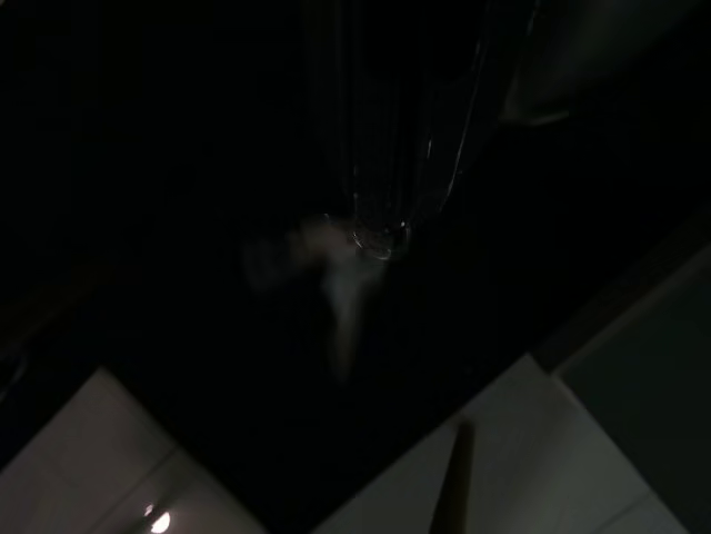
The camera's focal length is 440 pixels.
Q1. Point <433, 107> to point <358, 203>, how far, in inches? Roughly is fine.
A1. About 1 inch.

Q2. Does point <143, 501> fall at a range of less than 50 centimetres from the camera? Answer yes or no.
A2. No.

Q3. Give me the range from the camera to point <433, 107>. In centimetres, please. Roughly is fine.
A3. That's 7 centimetres.

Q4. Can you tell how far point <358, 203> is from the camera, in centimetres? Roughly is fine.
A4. 9 centimetres, roughly.

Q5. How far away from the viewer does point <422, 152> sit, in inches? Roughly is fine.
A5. 3 inches from the camera.

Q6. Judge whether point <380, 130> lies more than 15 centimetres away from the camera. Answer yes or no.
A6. No.

